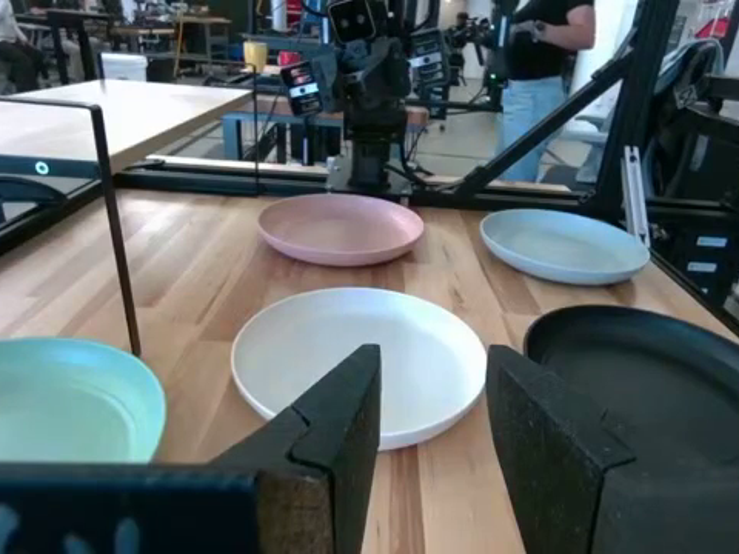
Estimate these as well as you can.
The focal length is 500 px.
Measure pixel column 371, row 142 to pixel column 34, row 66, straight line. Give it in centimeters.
Straight-line distance, pixel column 371, row 142 to pixel column 34, row 66: 488.5 cm.
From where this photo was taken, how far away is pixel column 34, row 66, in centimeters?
The distance from the camera to pixel column 34, row 66 is 435.4 cm.
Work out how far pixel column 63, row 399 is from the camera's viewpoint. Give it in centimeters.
Pixel column 63, row 399 lies at roughly 33.3 cm from the camera.
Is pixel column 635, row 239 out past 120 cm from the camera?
nope
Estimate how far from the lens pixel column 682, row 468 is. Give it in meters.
The camera is separated from pixel column 682, row 468 by 0.057 m.
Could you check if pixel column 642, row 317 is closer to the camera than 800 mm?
yep
